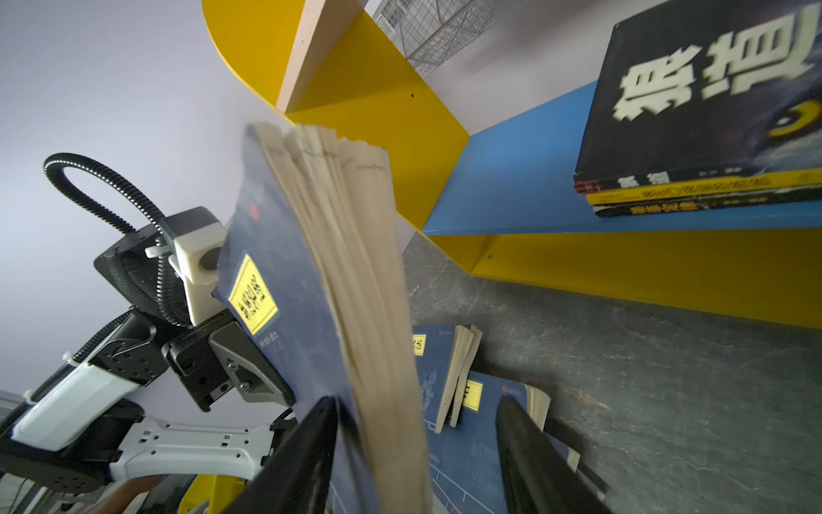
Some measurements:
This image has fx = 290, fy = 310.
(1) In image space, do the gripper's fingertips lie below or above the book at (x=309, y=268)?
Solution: below
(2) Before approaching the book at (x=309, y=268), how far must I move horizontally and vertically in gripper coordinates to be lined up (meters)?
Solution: left by 0.029, up by 0.046
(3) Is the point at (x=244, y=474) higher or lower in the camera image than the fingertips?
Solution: lower
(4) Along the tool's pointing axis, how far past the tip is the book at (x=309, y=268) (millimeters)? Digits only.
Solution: 9
